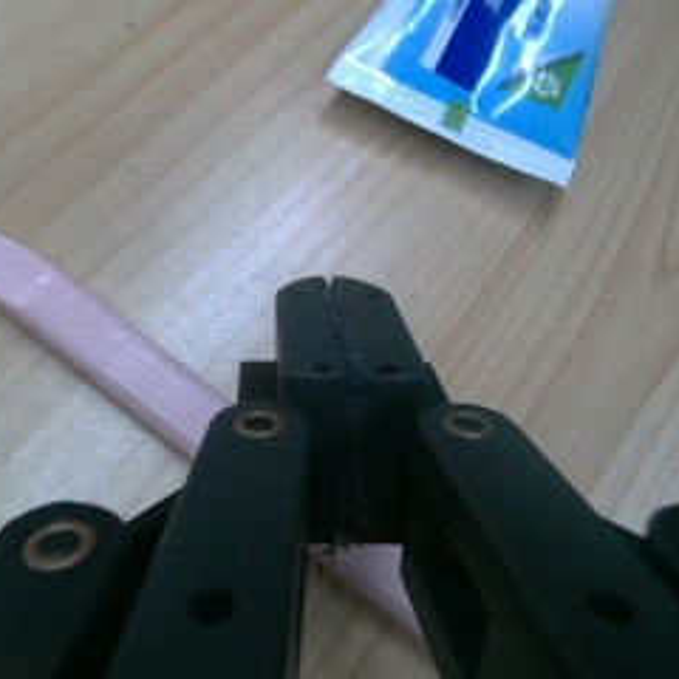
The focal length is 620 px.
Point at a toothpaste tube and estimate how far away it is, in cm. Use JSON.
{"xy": [476, 66], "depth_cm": 14.0}
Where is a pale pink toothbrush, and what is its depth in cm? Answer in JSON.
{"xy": [52, 306], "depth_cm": 12.2}
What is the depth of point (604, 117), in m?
0.157
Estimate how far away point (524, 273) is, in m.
0.138
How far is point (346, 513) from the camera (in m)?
0.084
